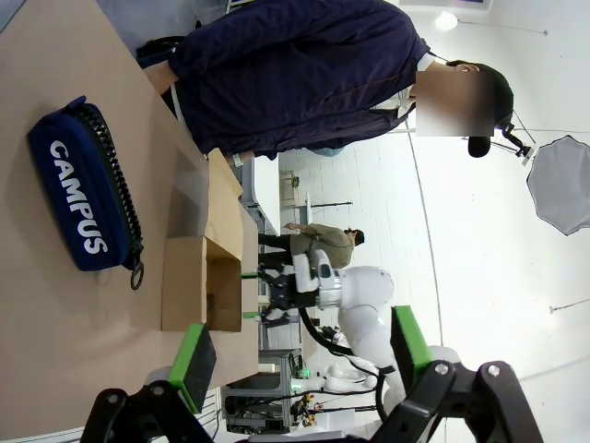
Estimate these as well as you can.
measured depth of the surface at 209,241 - 66 centimeters
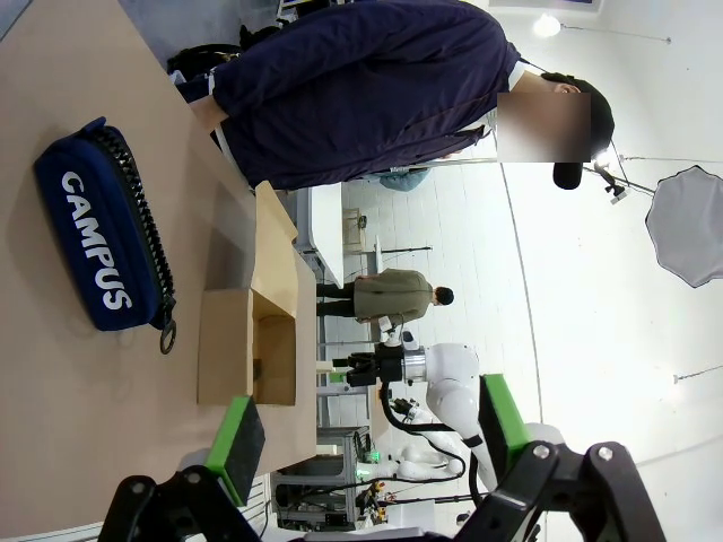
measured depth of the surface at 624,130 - 396 centimeters
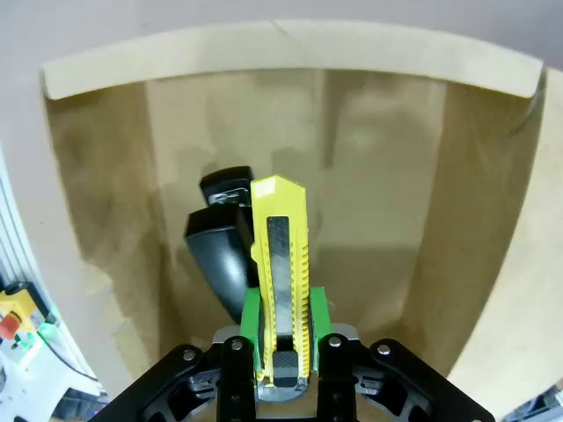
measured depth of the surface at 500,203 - 11 centimeters
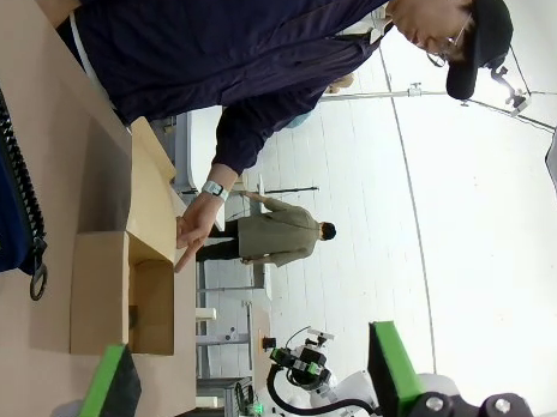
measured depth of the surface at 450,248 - 423 centimeters
